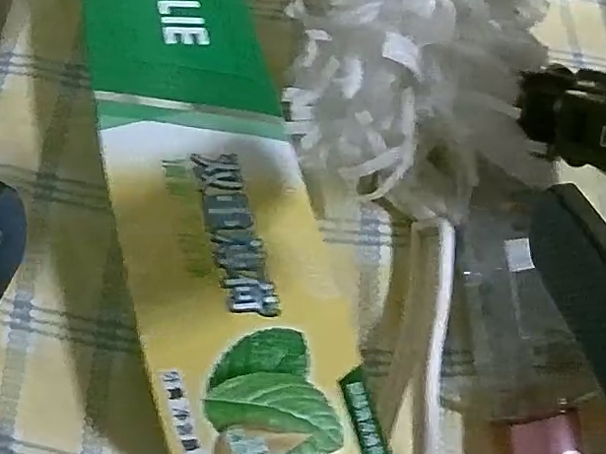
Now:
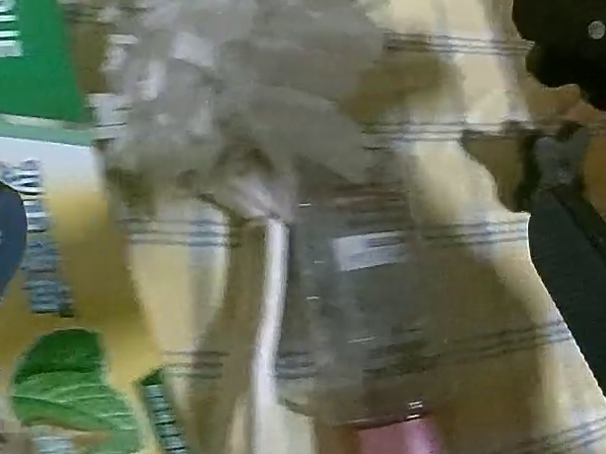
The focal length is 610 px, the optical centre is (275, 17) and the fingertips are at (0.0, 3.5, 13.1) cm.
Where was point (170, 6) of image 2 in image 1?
[370, 5]
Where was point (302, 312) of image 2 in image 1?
[463, 312]
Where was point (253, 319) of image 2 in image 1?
[420, 318]
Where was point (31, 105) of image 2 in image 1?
[225, 97]
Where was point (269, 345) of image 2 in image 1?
[437, 343]
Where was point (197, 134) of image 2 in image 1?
[400, 134]
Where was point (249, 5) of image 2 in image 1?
[449, 10]
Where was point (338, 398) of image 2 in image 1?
[498, 395]
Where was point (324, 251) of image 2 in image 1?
[491, 253]
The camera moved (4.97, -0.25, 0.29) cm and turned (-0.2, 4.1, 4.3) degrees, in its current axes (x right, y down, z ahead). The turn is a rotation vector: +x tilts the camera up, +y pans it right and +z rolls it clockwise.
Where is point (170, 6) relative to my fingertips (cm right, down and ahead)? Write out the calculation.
In image 1: (370, 5)
Lens distortion: small
With the camera's turn undone = (370, 5) rotated by (0.2, -4.1, -4.3) degrees = (325, -2)
Shift in x = 325 - 170 = 155 px
Pixels from centre = 325 - 275 = 50 px
Depth = (focal length * move right - pixels from centre * move ahead) / shift = (610 * 4.97 - 50 * 0.29) / 155 = (3031.7 - 14.5) / 155 = 3017.2 / 155 = 19.5 cm
Right of the camera = (x - centre x) * depth / focal length = (170 - 275) * 19.5 / 610 = -3.4 cm
Down from the camera = (y - centre y) * depth / focal length = (6 - 17) * 19.5 / 610 = -0.4 cm
Offset = (right, down, depth) - fingertips = (-3.4, -0.4, 19.5) - (0.0, 3.5, 13.1) = (-3.4, -3.9, 6.4) cm
Is that point where the fingertips would close? no
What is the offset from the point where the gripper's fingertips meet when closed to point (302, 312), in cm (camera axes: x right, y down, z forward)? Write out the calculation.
In image 1: (463, 312)
Lens distortion: too large to triangulate
Estimated depth ≈ 18.5 cm
Right of the camera ≈ 0.9 cm
Down from the camera ≈ 9.8 cm
Offset = (right, down, depth) - fingertips = (0.9, 9.8, 18.5) - (0.0, 3.5, 13.1) = (0.9, 6.3, 5.4) cm
Is that point where the fingertips would close? no
